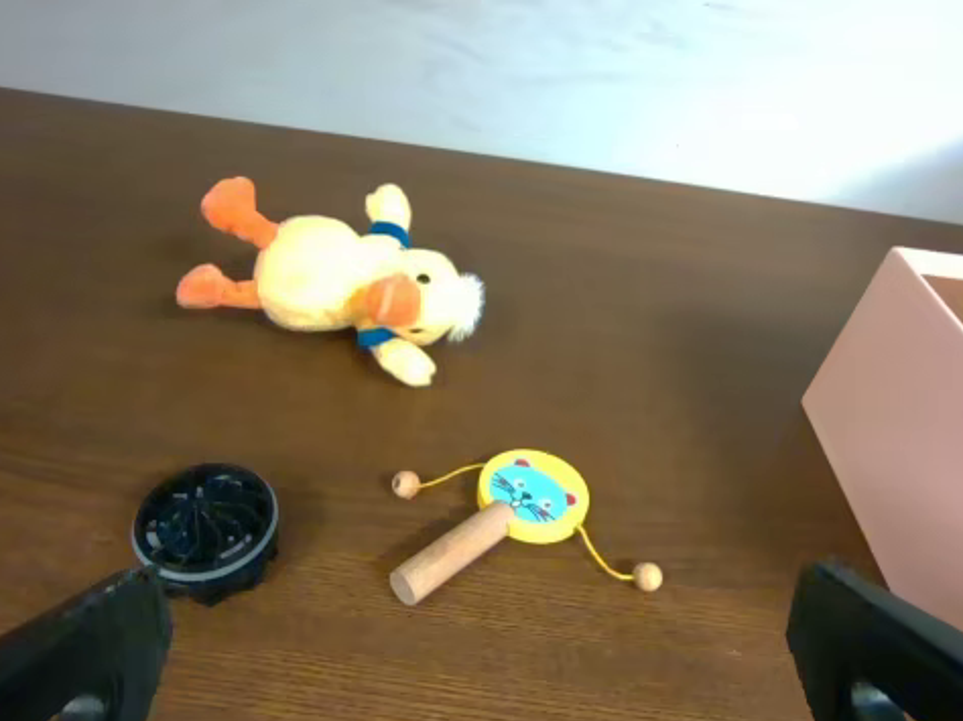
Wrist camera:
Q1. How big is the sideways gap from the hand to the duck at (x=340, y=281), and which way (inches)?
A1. Centering the tool tip on the duck at (x=340, y=281) calls for a sideways translation of 2.9 inches to the left.

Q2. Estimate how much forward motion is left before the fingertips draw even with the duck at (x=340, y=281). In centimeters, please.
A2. Projected onto the approach axis, the distance from the fingertips to the duck at (x=340, y=281) comes to 25.1 centimeters.

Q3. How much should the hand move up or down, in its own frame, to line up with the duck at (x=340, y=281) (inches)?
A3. The up/down offset of the duck at (x=340, y=281) from the tool axis, in the gripper's frame, is 1.5 inches down.

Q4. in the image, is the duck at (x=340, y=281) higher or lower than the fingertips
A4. The duck at (x=340, y=281) is higher in the image.

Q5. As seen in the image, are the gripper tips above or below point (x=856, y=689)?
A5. In the image, the gripper tips are above point (x=856, y=689).

